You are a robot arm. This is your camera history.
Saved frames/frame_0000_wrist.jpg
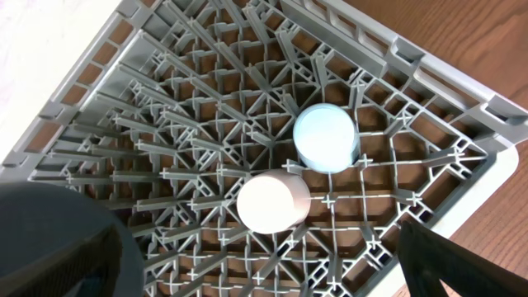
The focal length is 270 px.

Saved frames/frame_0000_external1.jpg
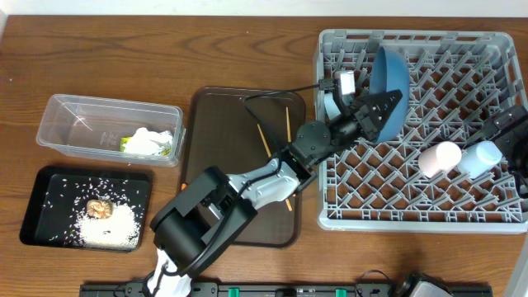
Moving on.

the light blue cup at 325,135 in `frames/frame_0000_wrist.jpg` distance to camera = 25.2 cm.
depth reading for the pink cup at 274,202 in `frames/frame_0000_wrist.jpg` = 26.3 cm.
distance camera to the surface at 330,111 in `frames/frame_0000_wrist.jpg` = 25.2 cm.
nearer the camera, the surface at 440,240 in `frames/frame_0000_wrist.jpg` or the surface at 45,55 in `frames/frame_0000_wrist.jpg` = The surface at 440,240 in `frames/frame_0000_wrist.jpg`.
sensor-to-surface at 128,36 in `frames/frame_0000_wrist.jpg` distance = 39.6 cm.
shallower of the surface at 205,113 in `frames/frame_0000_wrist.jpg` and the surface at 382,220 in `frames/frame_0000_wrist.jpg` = The surface at 382,220 in `frames/frame_0000_wrist.jpg`.
